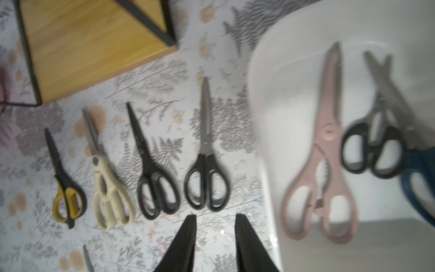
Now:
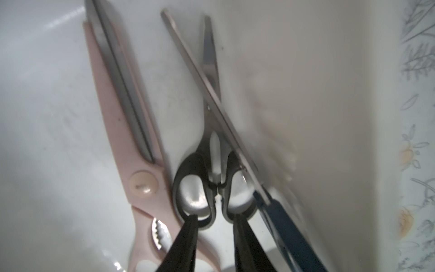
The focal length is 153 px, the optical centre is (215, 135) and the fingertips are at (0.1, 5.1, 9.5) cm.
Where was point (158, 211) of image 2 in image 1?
[330, 152]
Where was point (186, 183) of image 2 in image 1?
[352, 140]
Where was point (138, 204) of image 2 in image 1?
[320, 144]
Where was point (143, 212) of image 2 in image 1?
[321, 150]
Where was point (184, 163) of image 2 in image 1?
[355, 127]
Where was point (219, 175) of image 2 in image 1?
[374, 141]
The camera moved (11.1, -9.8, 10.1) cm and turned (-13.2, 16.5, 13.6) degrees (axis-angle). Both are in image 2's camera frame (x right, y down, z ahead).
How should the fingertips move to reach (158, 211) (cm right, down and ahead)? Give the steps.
Same point in image 1: (330, 152)
Lens distortion: small
Without the rotation = (330, 152) rotated by (13.2, -16.5, -13.6) degrees = (270, 98)
Parallax in y = 98 - 211 = -113 px
Pixels from centre = 98 - 135 = -37 px
Depth = (focal length * move down - pixels from centre * move ahead) / parallax = (153 * (-9.8) - (-37) * 10.1) / (-113) = (-1499.4 - (-373.7)) / (-113) = -1125.7 / (-113) = 10.0 cm
Right of the camera ~ -3.7 cm
Down from the camera ~ 4.6 cm
Offset = (right, down, depth) - fingertips = (-3.7, 4.6, 10.0) - (0.1, 5.1, 9.5) = (-3.8, -0.5, 0.5) cm
If I closed now, would that point be between the fingertips? maybe
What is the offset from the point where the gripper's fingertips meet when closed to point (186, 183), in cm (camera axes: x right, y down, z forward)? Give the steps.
Same point in image 1: (352, 140)
Lens distortion: small
Without the rotation = (352, 140) rotated by (13.2, -16.5, -13.6) degrees = (285, 83)
Parallax in y = 83 - 183 = -100 px
Pixels from centre = 83 - 135 = -52 px
Depth = (focal length * move down - pixels from centre * move ahead) / parallax = (153 * (-9.8) - (-52) * 10.1) / (-100) = (-1499.4 - (-525.2)) / (-100) = -974.2 / (-100) = 9.7 cm
Right of the camera ~ -1.8 cm
Down from the camera ~ 2.9 cm
Offset = (right, down, depth) - fingertips = (-1.8, 2.9, 9.7) - (0.1, 5.1, 9.5) = (-1.9, -2.2, 0.2) cm
If I closed now, would that point be between the fingertips? no
